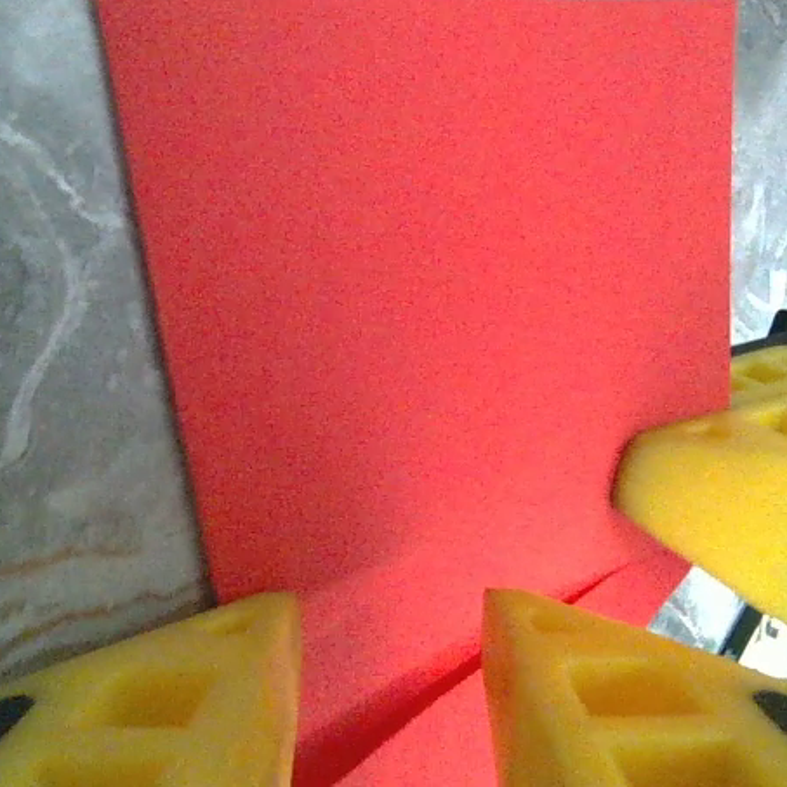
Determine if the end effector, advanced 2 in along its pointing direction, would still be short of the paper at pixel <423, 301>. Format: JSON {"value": false}
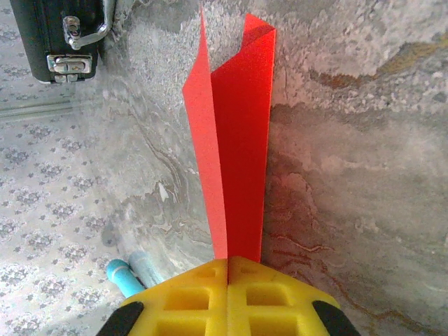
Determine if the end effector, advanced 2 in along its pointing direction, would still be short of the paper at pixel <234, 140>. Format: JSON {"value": false}
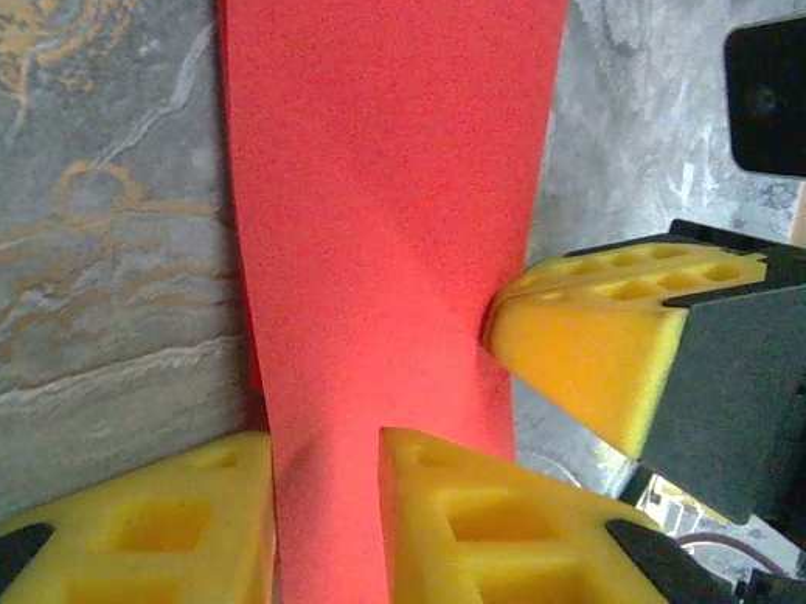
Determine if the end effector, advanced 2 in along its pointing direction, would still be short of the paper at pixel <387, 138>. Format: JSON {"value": false}
